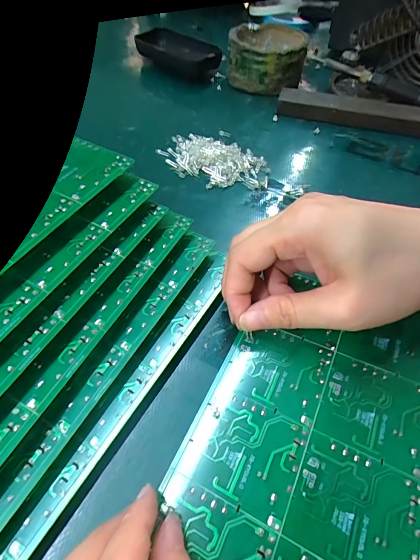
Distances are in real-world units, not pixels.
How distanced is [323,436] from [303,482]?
0.02 m

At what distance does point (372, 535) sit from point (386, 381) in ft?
0.23

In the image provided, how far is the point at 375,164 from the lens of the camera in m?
0.29

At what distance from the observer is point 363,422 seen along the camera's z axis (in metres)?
0.16

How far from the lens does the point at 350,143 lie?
31.1 cm

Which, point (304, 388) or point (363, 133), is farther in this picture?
point (363, 133)

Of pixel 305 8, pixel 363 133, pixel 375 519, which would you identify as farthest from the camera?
pixel 305 8

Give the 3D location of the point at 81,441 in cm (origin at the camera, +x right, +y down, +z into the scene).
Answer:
(-6.1, 7.6, 15.3)

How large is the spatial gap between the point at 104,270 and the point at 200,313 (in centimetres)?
6.1

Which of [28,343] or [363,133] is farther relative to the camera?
[363,133]

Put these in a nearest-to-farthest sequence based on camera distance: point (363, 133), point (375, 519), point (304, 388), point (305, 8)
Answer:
1. point (375, 519)
2. point (304, 388)
3. point (363, 133)
4. point (305, 8)

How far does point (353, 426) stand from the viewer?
159mm

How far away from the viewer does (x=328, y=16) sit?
37.0cm

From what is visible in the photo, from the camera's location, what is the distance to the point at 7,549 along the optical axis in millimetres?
130

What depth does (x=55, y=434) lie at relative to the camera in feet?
0.48

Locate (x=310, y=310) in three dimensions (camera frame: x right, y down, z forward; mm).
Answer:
(51, 16, 163)

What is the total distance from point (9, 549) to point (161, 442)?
0.07 metres

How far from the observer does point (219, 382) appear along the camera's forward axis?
0.18 meters

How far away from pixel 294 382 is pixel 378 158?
0.23 metres

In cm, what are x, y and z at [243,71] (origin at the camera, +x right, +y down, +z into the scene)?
(3.6, -22.1, 34.4)

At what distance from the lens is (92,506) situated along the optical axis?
0.480ft

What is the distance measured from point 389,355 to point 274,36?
36.2 cm
